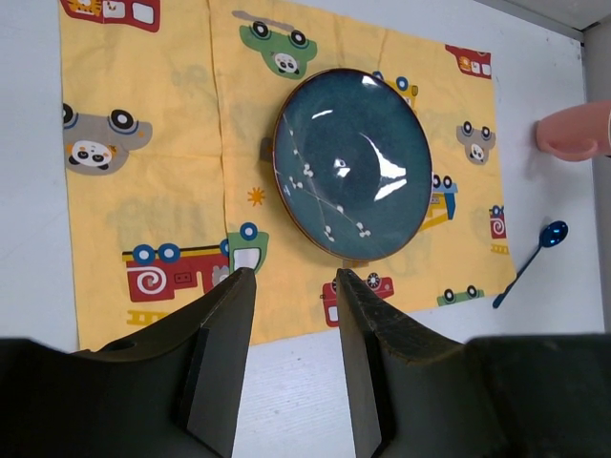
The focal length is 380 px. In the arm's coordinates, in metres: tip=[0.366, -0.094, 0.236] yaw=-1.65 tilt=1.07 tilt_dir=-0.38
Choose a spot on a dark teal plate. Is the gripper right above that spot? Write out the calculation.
Dark teal plate: pixel (353, 167)
Where the gripper would land: (190, 275)
Error right in the image ≈ 0.178 m
Error up in the image ≈ 0.122 m
Image right, in the arm's axes = (cos(yaw), sin(yaw)) = (cos(-1.65), sin(-1.65)) = (-0.079, -0.997)
Image up, in the arm's axes = (-sin(yaw), cos(yaw)) = (0.997, -0.079)
Move = error right × image right + error up × image up = 0.178 × (-0.079, -0.997) + 0.122 × (0.997, -0.079) = (0.108, -0.187) m
New position = tip + move = (0.366, -0.094) + (0.108, -0.187) = (0.474, -0.281) m
Length of the move = √(0.108² + (-0.187)²) = 0.216 m
Lined up (within 0.02 m)? 0.216 ≥ 0.02, so no
